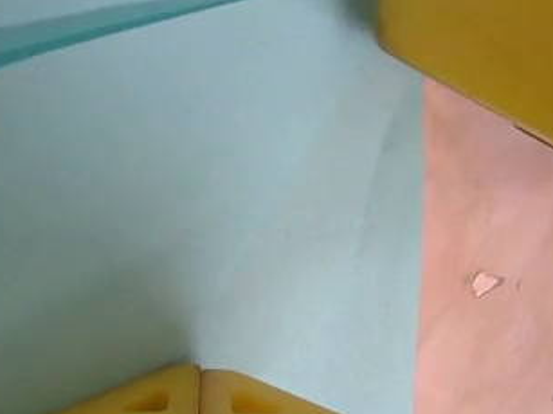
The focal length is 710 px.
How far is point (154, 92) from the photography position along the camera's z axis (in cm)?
7.7

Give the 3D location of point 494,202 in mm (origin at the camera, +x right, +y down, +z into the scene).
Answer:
(41, -1, 139)

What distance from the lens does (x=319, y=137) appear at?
0.328 feet

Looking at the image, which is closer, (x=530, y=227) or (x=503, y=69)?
(x=503, y=69)

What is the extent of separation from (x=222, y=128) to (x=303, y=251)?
0.026 m

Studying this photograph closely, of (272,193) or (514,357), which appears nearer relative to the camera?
(272,193)

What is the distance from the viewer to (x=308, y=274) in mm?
107

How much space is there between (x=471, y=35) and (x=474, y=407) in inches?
3.96

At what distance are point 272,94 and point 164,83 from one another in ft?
0.057

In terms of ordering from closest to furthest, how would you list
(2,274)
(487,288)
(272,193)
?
1. (2,274)
2. (272,193)
3. (487,288)

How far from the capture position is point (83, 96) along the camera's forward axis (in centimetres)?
7.1

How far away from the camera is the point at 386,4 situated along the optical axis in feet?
0.287

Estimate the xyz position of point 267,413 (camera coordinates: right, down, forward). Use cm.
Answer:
(-0.1, 2.3, 8.1)

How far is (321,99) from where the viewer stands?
98 mm

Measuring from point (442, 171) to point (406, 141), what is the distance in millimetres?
13

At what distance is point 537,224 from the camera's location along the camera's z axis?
0.503 ft

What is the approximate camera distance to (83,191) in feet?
0.246

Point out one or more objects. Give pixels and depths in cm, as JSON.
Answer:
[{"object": "paper", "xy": [27, 179], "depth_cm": 7.0}]
